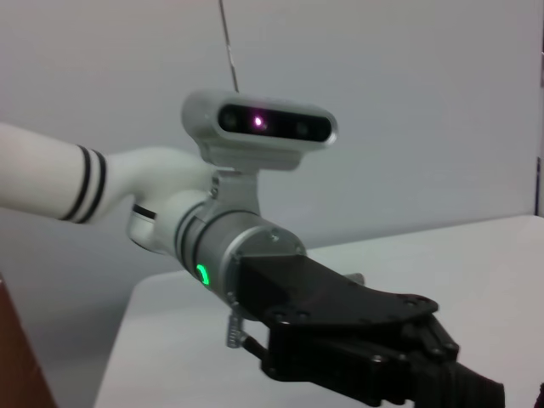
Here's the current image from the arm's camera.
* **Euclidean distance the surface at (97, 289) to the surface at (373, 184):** 17.3 inches.
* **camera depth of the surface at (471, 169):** 28.9 inches.
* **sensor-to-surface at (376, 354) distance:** 7.4 inches.
